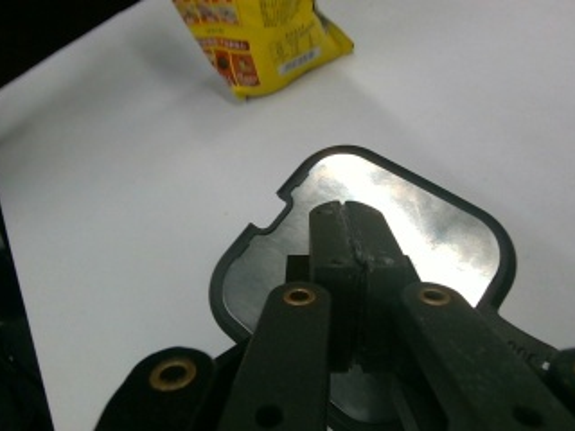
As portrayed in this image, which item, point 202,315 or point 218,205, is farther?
point 218,205

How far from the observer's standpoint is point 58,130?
36.6 centimetres

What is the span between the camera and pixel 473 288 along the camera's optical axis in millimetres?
178

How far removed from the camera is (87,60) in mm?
413

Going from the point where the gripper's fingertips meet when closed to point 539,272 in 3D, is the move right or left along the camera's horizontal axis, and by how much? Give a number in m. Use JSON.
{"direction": "right", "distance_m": 0.105}

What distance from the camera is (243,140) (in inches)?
11.29

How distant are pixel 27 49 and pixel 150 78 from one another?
20.5 cm

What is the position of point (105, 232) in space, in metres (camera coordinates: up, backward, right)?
(-0.012, -0.285, -0.129)

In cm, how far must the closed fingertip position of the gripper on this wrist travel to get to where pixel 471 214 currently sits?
12.5

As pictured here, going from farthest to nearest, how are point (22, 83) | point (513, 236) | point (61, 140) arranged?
point (22, 83) > point (61, 140) > point (513, 236)

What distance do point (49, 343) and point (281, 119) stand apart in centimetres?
21.1

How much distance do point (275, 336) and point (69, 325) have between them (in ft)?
0.788

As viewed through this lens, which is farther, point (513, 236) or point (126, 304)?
point (126, 304)

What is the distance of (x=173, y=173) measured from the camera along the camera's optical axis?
292 mm

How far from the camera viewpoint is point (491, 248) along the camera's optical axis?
0.189 meters

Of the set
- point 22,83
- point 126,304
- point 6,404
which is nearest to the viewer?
point 126,304

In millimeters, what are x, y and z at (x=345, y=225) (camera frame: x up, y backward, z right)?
(-3, -100, 15)

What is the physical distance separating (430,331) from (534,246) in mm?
158

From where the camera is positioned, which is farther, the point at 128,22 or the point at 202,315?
the point at 128,22

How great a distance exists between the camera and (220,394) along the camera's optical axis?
0.059 meters

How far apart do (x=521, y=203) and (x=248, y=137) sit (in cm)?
18.2

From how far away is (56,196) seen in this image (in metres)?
0.321

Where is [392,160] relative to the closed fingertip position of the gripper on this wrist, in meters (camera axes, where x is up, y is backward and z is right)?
(0.040, -0.125, 0.049)

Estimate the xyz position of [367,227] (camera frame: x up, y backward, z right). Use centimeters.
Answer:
(-0.3, -9.8, 2.0)

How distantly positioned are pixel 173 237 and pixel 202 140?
0.082 meters

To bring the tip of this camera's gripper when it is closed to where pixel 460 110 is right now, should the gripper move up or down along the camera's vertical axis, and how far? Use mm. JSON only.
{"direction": "up", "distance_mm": 73}

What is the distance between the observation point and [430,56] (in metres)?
0.271
